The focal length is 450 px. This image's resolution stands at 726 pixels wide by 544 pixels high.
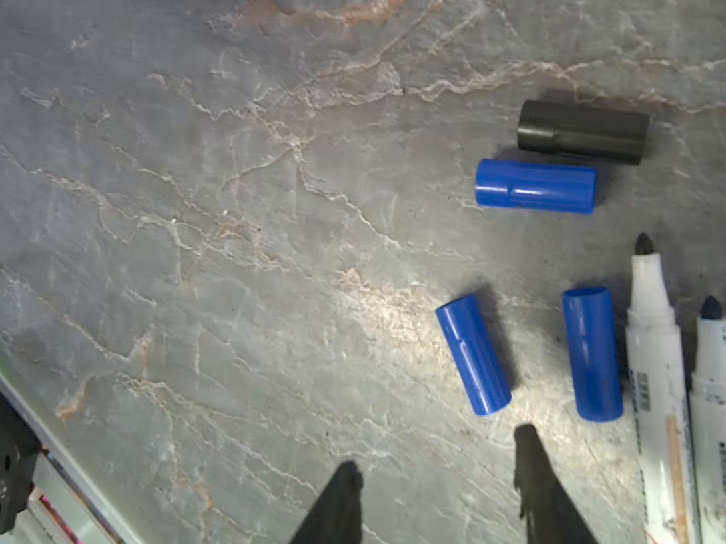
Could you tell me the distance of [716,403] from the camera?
0.101 m

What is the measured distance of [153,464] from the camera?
0.848 ft

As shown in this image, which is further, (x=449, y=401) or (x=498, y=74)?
(x=449, y=401)

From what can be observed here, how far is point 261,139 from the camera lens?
19.1cm

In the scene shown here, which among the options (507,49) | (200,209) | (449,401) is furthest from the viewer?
(200,209)

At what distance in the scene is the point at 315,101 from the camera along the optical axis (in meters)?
0.173

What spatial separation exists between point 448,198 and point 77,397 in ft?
0.819

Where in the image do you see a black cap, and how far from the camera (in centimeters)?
(583, 131), 11.0 centimeters

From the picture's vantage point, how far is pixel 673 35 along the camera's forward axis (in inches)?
4.09

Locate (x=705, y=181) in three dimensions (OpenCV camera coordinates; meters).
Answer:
(0.092, -0.022, 0.105)

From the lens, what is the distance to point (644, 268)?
0.108 meters

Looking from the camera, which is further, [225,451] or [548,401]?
[225,451]

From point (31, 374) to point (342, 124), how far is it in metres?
0.262

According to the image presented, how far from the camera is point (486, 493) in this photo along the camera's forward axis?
15.4 centimetres

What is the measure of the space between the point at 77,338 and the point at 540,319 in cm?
25.7

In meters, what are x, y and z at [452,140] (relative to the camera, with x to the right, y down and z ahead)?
(0.030, -0.041, 0.144)

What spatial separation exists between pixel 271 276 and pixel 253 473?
0.084 metres

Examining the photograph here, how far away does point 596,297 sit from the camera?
0.115 meters
